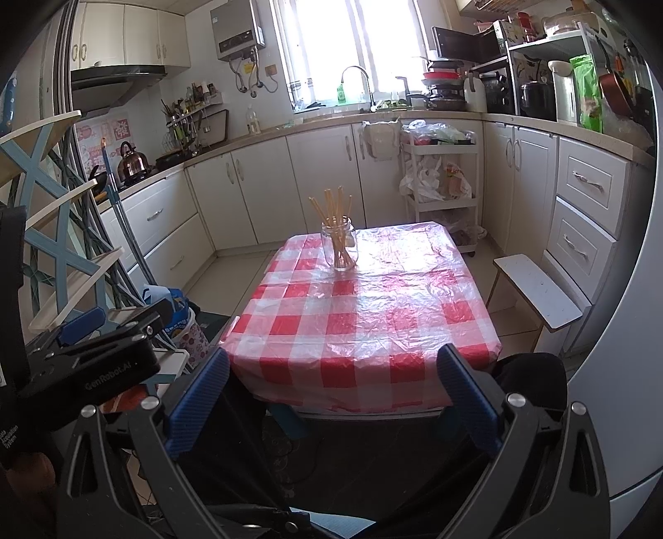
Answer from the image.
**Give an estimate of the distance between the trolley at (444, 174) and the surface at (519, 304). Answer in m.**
roughly 0.746m

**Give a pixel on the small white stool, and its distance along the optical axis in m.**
(539, 290), 0.633m

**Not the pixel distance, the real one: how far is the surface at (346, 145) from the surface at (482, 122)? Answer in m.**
roughly 0.794m

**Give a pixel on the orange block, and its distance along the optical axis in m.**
no orange block in this image

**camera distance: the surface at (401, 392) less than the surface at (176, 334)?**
yes

